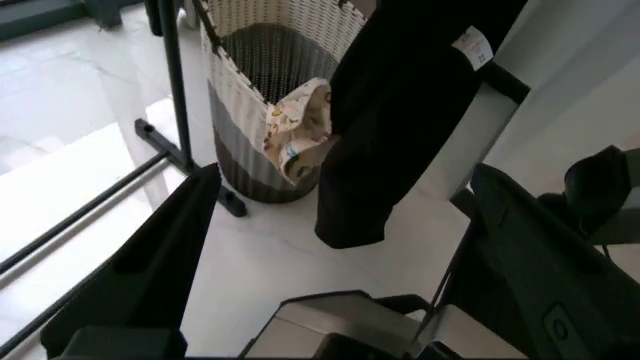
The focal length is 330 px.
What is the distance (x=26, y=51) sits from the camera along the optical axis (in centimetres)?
109.5

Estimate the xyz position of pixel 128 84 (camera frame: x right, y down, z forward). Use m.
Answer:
(-0.651, -0.337, 1.122)

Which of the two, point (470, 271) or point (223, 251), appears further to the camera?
point (223, 251)

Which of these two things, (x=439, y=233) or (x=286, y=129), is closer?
(x=286, y=129)

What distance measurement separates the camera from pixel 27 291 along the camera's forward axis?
0.716m

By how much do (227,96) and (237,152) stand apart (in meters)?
0.158

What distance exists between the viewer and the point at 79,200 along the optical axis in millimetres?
860

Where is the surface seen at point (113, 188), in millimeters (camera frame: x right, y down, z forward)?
(-548, 18, 875)

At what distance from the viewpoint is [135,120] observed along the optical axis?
3.226 ft

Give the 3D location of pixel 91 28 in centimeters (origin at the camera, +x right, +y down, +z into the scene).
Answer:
(-84.6, -57.6, 121.4)

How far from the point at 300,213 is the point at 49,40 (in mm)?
1092

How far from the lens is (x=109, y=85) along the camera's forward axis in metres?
1.104

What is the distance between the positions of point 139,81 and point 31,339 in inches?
32.46

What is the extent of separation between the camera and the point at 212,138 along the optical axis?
1.037 m

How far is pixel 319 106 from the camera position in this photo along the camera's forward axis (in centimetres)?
48.7

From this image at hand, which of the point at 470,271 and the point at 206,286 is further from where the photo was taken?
the point at 206,286

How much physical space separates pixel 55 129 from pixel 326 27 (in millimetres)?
856

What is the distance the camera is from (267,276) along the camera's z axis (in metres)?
0.818

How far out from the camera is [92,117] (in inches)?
40.05

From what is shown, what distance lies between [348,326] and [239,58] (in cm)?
67.0

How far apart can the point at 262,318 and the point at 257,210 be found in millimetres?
287
